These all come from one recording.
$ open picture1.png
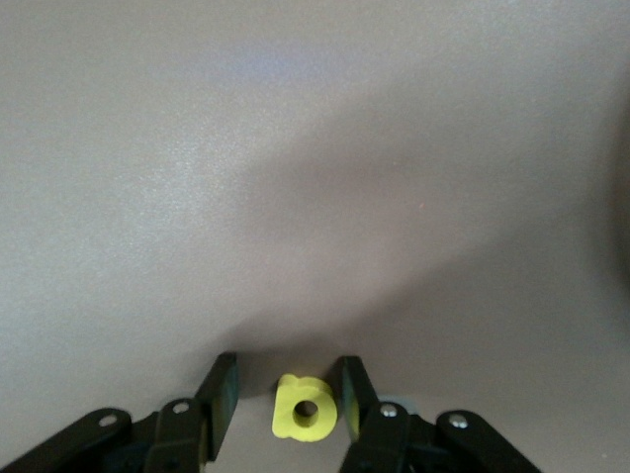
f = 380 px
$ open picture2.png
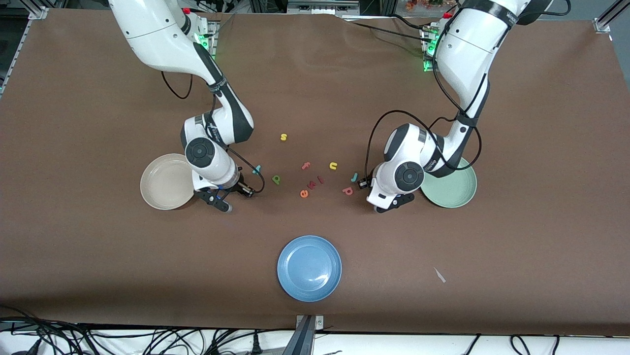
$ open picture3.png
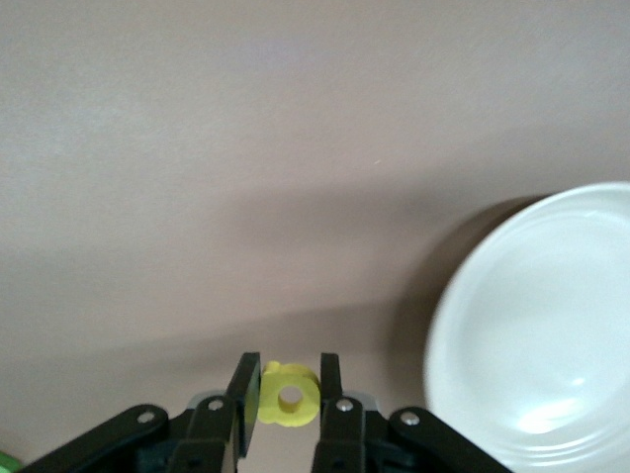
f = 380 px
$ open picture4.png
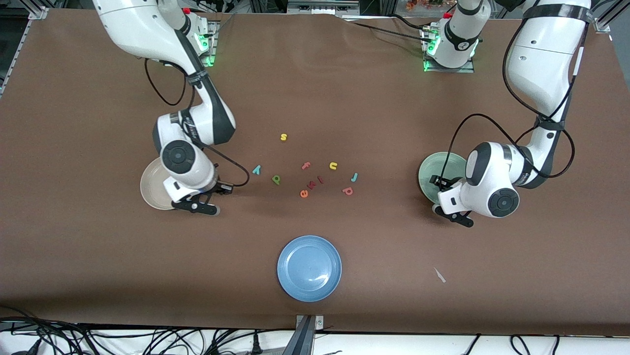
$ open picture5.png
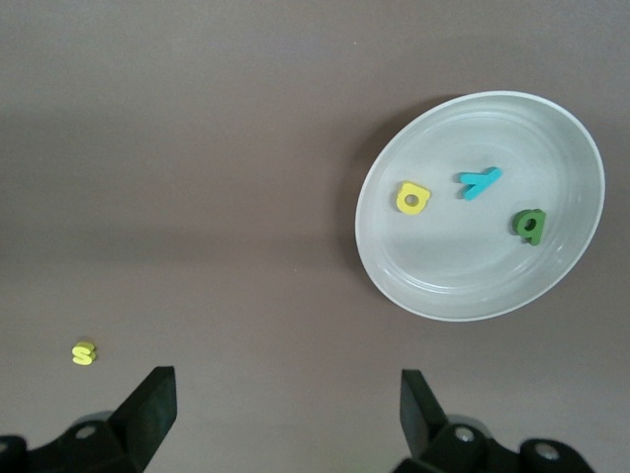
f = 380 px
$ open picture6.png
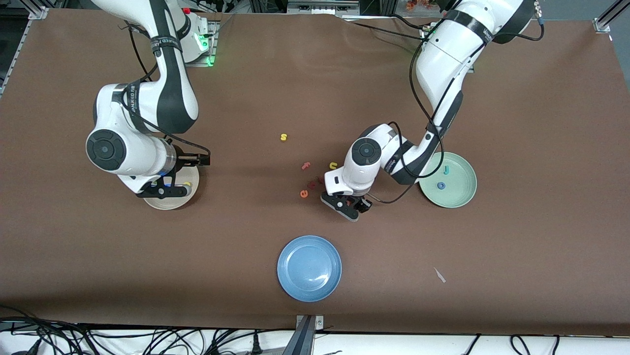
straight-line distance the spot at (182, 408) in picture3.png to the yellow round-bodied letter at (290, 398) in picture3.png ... 0.107 metres
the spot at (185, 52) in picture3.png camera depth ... 0.197 metres
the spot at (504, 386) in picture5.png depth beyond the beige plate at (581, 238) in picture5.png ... 0.099 metres
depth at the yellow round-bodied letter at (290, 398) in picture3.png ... 0.157 metres
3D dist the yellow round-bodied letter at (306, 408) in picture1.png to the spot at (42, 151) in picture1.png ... 0.144 metres
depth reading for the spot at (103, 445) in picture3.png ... 0.099 metres
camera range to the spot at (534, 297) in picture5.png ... 0.337 metres
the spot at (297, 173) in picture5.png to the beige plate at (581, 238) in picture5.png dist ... 0.245 metres
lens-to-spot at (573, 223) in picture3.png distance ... 0.221 metres
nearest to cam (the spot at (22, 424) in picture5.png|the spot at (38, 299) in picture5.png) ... the spot at (38, 299) in picture5.png
